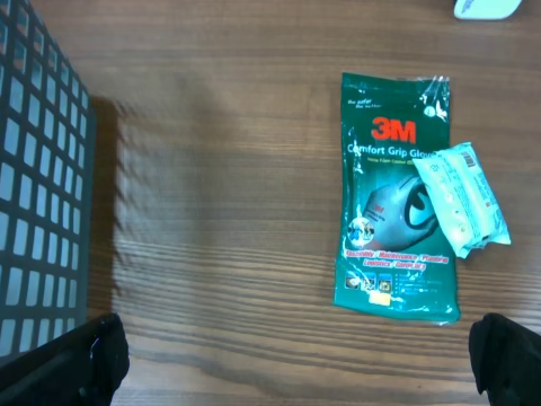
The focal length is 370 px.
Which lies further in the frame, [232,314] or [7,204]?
[232,314]

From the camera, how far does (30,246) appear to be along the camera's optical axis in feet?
1.00

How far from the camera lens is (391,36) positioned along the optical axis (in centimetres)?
49.8

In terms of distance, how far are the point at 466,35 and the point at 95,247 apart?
55.9 cm

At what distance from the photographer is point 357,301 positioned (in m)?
0.38

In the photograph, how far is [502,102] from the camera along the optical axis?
0.46 m

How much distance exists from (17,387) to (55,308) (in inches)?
12.32

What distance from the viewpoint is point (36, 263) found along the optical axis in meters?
0.31

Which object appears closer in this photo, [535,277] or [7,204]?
[7,204]

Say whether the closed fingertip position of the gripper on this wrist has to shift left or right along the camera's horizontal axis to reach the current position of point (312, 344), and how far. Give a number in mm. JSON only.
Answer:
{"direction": "right", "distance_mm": 38}

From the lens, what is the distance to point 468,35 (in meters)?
0.49

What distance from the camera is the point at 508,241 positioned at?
1.266ft

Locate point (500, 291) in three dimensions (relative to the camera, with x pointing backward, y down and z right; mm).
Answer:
(-386, 100, 259)

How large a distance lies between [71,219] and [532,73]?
0.59 m

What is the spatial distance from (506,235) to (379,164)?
0.534 ft

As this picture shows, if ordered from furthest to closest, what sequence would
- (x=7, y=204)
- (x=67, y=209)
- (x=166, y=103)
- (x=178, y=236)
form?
(x=166, y=103), (x=178, y=236), (x=67, y=209), (x=7, y=204)

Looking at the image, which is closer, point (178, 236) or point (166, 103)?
point (178, 236)

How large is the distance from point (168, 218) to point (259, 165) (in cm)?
12.4

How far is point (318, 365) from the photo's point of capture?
0.38m

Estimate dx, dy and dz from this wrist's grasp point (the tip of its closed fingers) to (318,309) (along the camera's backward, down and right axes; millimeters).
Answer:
(-302, 83, 45)

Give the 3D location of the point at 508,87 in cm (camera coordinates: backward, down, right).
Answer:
(-46.2, -15.6, 32.1)

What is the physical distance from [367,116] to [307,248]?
180 millimetres

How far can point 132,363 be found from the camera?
39.6 centimetres

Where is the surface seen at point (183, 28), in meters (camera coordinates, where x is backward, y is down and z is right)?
(-0.524, -0.244, -0.121)

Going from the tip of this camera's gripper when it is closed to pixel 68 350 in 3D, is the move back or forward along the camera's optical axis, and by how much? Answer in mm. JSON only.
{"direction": "back", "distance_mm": 18}

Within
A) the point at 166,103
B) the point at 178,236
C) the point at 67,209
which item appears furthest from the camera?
the point at 166,103

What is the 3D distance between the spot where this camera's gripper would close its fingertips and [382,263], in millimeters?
315
